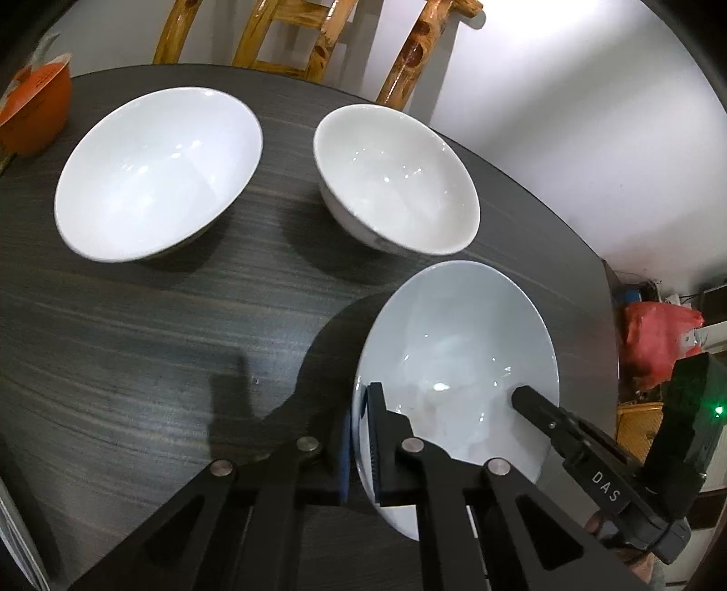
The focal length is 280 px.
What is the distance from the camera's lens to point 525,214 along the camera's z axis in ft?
0.98

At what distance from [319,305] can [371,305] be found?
0.112ft

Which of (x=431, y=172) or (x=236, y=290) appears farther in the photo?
(x=431, y=172)

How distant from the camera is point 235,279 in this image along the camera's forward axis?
14.4cm

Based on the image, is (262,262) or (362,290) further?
(362,290)

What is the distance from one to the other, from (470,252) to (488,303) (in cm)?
8.6

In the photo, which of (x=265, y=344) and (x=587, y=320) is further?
(x=587, y=320)

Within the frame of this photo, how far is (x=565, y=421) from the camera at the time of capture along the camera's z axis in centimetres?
12.5

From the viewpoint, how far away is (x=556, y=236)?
33.5 centimetres

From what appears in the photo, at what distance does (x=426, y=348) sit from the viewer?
0.533 feet

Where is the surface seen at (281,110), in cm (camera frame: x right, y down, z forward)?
(-6.4, -16.8, 17.9)

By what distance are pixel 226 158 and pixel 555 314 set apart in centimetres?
36.1

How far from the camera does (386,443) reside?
7.9 centimetres

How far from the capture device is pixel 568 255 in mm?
344

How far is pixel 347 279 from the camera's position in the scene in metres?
0.17

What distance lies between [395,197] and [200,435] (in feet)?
0.62

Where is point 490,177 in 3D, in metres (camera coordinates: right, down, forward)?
(0.157, -0.163, 0.279)

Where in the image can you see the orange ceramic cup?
(34,109)
